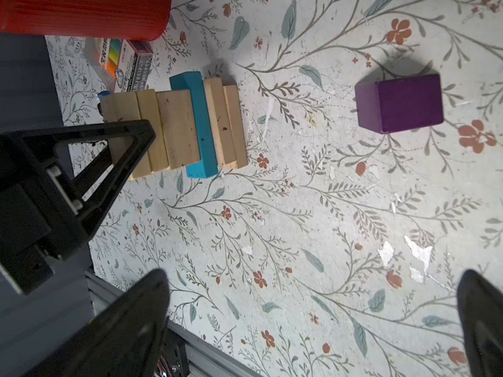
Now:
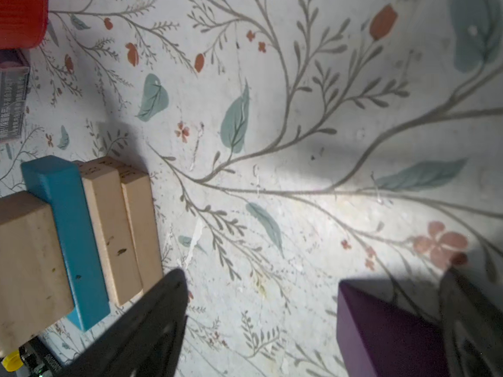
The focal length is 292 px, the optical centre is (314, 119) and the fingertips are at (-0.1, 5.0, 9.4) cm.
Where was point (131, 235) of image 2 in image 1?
[229, 120]
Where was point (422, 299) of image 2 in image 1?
[396, 68]
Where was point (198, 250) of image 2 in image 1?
[271, 121]
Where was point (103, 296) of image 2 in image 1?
[214, 159]
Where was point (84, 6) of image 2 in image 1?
out of view
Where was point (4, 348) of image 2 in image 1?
[170, 164]
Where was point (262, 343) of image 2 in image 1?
[316, 165]
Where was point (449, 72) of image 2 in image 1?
out of view
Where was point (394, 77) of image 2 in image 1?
out of view
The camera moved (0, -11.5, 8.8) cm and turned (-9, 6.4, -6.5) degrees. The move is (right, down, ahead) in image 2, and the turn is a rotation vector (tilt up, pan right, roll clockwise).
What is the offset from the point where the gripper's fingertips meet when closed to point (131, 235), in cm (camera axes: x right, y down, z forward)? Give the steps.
In image 1: (229, 120)
Lens distortion: small
Corrected for the turn = (229, 120) rotated by (9, -6.4, 6.5) degrees = (194, 61)
Disparity in y = 61 − 235 = -174 px
Pixels from centre = 61 − 119 = -58 px
Depth = (focal length × move down − pixels from centre × move ahead) / disparity = (292 × (-11.5) − (-58) × 8.8) / (-174) = (-3358 − (-510.4)) / (-174) = -2847.6 / (-174) = 16.4 cm
Right of the camera ≈ -10.3 cm
Down from the camera ≈ 6.1 cm
From the fingertips = (right, down, depth) − fingertips = (-10.3, 6.1, 16.4) − (-0.1, 5.0, 9.4) = (-10.2, 1.1, 7.0) cm
Would closing now pinch that exact spot? no
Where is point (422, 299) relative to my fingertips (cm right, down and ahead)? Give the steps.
In image 1: (396, 68)
Lens distortion: small
Corrected for the turn = (396, 68) rotated by (9, -6.4, 6.5) degrees = (372, 29)
Disparity in y = 29 − 299 = -270 px
Pixels from centre = 29 − 119 = -90 px
Depth = (focal length × move down − pixels from centre × move ahead) / disparity = (292 × (-11.5) − (-90) × 8.8) / (-270) = (-3358 − (-792)) / (-270) = -2566 / (-270) = 9.5 cm
Right of the camera ≈ 3.6 cm
Down from the camera ≈ 5.5 cm
From the fingertips = (right, down, depth) − fingertips = (3.6, 5.5, 9.5) − (-0.1, 5.0, 9.4) = (3.7, 0.5, 0.1) cm
Would closing now pinch that exact spot? maybe
